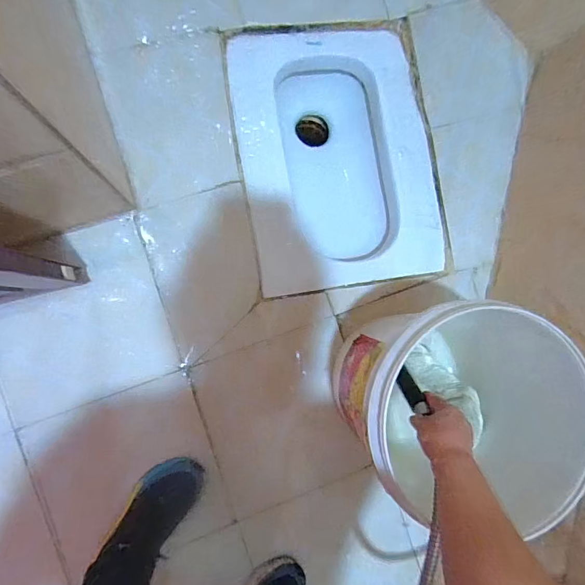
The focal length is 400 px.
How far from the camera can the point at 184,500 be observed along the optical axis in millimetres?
678

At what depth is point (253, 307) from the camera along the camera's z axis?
75.9 centimetres

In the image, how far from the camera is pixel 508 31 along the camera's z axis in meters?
0.813

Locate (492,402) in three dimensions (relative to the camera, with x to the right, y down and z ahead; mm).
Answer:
(334, 183, 675)

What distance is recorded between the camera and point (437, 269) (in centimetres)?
81.8

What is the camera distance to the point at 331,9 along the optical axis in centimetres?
77.6

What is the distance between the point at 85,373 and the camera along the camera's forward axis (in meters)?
0.714

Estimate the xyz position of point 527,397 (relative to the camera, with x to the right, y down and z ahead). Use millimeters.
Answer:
(348, 155, 598)

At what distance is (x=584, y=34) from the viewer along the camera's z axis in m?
0.700

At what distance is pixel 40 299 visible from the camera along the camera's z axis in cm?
69.5

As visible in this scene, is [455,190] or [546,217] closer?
[546,217]

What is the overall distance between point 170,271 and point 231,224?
0.142 m

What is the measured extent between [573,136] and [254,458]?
802 millimetres

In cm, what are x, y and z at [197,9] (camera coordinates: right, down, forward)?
(-17.6, -52.2, 74.5)

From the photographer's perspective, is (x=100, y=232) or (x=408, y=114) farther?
(x=408, y=114)

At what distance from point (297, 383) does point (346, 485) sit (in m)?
0.216

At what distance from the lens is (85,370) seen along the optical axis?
0.713m

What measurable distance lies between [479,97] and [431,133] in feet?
0.410

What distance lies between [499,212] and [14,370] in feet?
3.133

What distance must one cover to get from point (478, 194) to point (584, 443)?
0.501 metres
